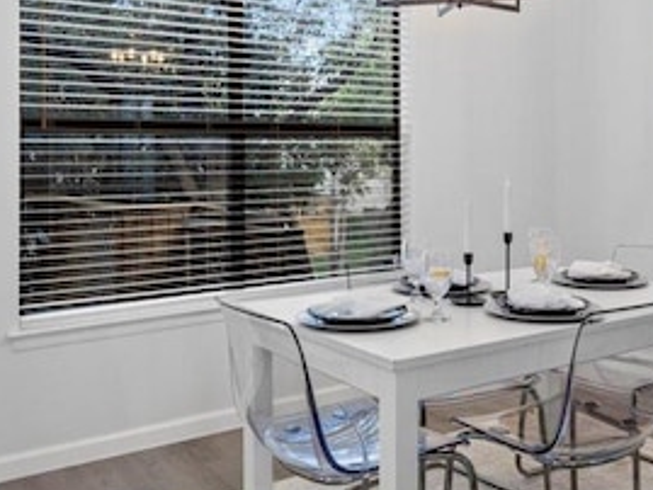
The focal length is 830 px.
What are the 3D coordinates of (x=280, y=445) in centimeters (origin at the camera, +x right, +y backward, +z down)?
(-11, -226, 51)

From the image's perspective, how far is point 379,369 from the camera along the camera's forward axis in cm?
198

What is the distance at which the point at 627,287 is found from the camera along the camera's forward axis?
2657mm

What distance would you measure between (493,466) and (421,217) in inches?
55.9

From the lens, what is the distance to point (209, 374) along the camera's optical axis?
147 inches

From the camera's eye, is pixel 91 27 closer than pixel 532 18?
Yes

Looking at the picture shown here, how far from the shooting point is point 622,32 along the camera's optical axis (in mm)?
4257

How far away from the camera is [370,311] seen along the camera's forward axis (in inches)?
87.9

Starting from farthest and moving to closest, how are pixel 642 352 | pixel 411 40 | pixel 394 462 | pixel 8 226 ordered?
pixel 411 40 > pixel 8 226 > pixel 642 352 > pixel 394 462

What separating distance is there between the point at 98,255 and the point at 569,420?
2.07 metres

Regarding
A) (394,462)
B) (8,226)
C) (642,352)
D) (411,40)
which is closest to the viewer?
(394,462)

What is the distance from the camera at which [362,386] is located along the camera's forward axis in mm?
2071

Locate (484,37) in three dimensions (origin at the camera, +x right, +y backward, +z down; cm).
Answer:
(86, -437, -113)

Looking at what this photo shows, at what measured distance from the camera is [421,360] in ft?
6.36

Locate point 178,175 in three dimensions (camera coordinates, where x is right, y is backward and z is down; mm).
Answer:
(-623, -3627, -306)

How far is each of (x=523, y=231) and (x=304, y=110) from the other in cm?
155

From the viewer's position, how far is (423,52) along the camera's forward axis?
4174mm

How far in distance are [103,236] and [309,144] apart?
3.37 ft

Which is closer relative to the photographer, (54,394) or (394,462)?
(394,462)

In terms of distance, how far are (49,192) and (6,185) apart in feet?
0.61

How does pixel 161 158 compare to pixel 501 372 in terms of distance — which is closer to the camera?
pixel 501 372

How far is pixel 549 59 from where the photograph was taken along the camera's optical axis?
465 centimetres

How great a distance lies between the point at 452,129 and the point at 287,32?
1057 mm
